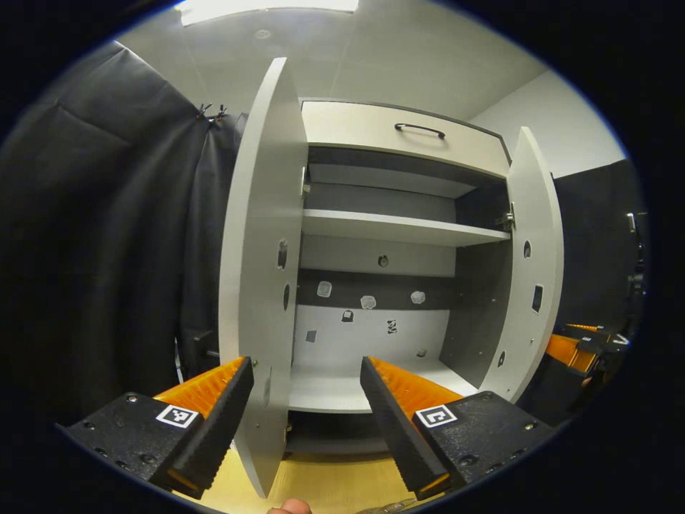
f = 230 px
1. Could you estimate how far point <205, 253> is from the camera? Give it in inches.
Roughly 24 inches.
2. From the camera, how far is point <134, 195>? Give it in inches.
Roughly 14 inches.
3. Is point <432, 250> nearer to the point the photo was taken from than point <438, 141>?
No.
